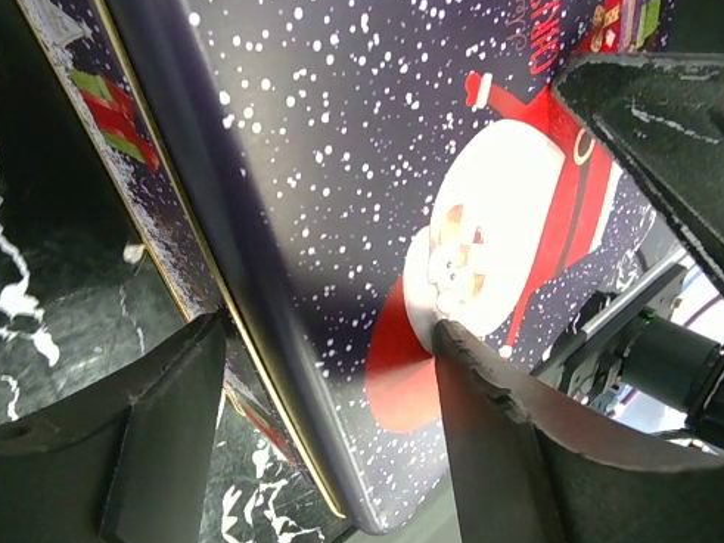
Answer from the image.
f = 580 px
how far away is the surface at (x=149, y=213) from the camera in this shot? 12.0 cm.
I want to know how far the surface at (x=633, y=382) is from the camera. 47.7 cm.
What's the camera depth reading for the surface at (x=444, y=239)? 13.7 cm.
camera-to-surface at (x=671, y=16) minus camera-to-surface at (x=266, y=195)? 9.6 cm.
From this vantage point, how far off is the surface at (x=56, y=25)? 9.8 cm.
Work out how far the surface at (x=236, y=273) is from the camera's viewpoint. 10.4 cm.
